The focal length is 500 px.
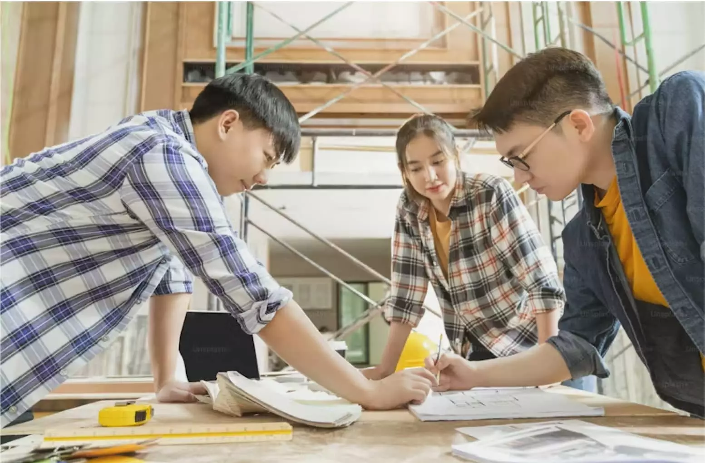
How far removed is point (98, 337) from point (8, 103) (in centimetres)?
223

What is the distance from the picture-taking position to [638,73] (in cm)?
219

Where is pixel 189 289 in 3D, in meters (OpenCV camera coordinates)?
(-0.33, 0.12, 1.01)

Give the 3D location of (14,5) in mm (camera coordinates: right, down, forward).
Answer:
(-1672, -1120, 2457)

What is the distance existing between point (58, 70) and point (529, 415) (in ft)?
8.95

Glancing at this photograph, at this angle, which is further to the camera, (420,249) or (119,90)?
(119,90)

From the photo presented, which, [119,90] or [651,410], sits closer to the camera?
[651,410]

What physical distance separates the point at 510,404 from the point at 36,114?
2.62 metres

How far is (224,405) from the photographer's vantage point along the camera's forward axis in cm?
66

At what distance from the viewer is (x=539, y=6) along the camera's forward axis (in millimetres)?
2494

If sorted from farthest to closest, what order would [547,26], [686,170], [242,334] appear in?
[547,26] > [242,334] > [686,170]

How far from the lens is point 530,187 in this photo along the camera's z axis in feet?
2.75

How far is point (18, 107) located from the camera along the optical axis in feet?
8.00

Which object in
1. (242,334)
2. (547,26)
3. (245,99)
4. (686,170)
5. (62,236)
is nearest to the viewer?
(686,170)

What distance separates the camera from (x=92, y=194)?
27.2 inches

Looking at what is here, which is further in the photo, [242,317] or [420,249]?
[420,249]

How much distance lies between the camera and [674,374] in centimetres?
72

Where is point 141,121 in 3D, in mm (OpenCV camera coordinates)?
(-319, -166, 752)

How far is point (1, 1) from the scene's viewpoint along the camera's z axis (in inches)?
90.6

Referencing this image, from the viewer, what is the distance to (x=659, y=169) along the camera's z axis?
2.02 feet

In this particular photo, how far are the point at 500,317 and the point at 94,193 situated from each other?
901mm

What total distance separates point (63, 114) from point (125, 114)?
29cm

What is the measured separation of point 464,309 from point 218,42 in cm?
137
